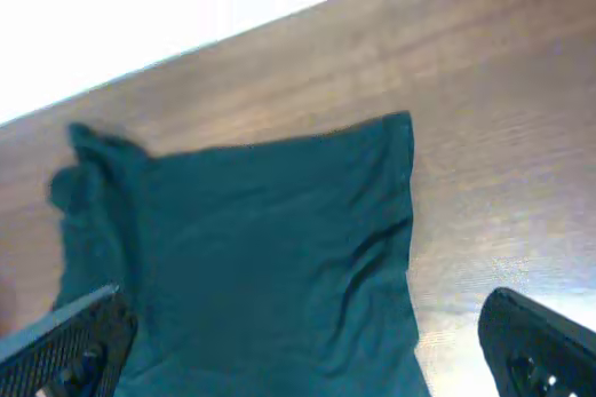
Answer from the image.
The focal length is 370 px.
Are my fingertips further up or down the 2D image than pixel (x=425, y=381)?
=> In the 2D image, the fingertips appear further up.
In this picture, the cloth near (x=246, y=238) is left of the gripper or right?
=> Hmm, left.
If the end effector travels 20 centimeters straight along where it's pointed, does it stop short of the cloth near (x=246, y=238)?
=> yes
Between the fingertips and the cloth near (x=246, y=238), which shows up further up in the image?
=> In the image, the cloth near (x=246, y=238) appears further up.
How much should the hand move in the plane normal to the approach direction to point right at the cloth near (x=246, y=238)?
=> Go 8.0 centimeters left and 17.3 centimeters down.
